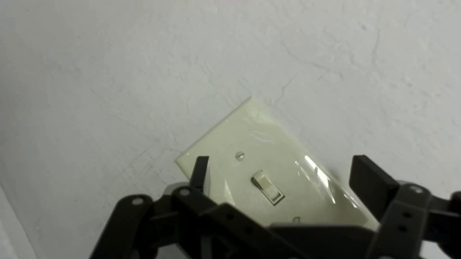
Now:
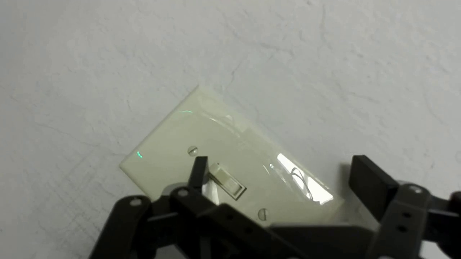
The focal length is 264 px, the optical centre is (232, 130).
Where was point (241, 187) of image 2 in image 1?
[280, 194]
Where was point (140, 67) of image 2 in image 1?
[200, 74]
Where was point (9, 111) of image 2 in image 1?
[88, 101]
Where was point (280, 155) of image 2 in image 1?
[317, 168]
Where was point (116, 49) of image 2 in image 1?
[181, 55]
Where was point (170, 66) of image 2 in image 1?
[227, 76]
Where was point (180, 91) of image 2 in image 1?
[234, 100]
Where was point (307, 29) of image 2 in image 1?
[358, 53]
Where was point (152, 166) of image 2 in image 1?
hidden
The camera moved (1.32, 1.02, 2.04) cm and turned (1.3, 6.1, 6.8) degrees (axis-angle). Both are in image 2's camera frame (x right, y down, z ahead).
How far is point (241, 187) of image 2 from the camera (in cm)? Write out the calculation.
Same point in image 1: (280, 194)
Lens distortion: small
Without the rotation = (280, 194) rotated by (-1.3, -6.1, -6.8) degrees = (259, 195)
Shift in x = 259 − 241 = 18 px
Pixels from centre = 259 − 232 = 27 px
Depth = (focal length × move right − pixels from centre × move ahead) ÷ shift = (264 × 1.32 − 27 × 2.04) ÷ 18 = (348.48 − 55.08) ÷ 18 = 293.4 ÷ 18 = 16.3 cm
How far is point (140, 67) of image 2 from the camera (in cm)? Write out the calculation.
Same point in image 1: (200, 74)
Lens distortion: small
Without the rotation = (200, 74) rotated by (-1.3, -6.1, -6.8) degrees = (165, 85)
Shift in x = 165 − 140 = 25 px
Pixels from centre = 165 − 232 = -67 px
Depth = (focal length × move right − pixels from centre × move ahead) ÷ shift = (264 × 1.32 − (-67) × 2.04) ÷ 25 = (348.48 − (-136.68)) ÷ 25 = 485.16 ÷ 25 = 19.4 cm
